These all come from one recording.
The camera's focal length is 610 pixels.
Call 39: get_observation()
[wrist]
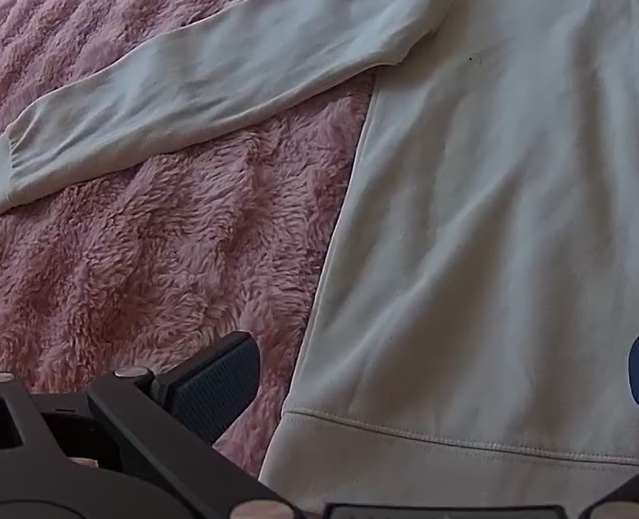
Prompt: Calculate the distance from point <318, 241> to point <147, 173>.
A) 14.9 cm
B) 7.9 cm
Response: A)

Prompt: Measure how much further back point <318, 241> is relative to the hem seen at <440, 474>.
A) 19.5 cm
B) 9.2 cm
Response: B)

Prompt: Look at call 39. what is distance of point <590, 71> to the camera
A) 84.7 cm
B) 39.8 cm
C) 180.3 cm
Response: B)

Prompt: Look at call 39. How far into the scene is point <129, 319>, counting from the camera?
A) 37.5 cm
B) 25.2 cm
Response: A)

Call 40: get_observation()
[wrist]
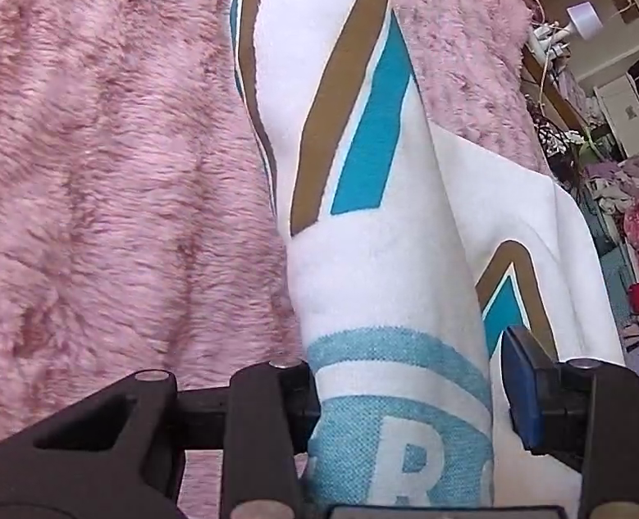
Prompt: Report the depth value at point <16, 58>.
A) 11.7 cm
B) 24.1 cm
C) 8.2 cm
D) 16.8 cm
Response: B)

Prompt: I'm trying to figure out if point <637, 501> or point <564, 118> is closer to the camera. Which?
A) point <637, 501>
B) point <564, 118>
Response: A)

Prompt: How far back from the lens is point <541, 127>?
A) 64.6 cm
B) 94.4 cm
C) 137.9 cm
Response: C)

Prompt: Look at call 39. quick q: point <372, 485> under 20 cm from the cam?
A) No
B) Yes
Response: A)

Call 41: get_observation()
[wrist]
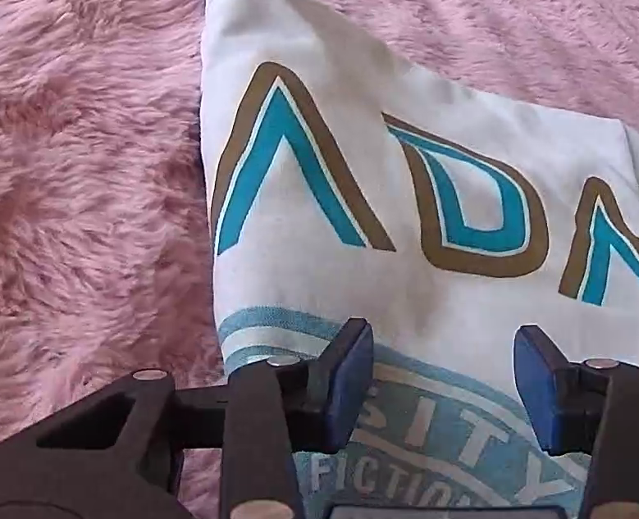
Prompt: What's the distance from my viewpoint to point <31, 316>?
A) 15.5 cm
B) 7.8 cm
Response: A)

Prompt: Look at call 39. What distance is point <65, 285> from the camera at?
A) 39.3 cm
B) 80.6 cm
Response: A)

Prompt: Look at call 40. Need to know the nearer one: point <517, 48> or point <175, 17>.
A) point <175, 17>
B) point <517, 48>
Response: A)

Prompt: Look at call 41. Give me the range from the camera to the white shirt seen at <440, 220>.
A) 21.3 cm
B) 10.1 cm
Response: A)

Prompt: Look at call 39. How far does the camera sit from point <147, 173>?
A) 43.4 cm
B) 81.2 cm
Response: A)

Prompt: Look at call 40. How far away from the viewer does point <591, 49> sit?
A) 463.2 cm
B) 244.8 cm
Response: B)

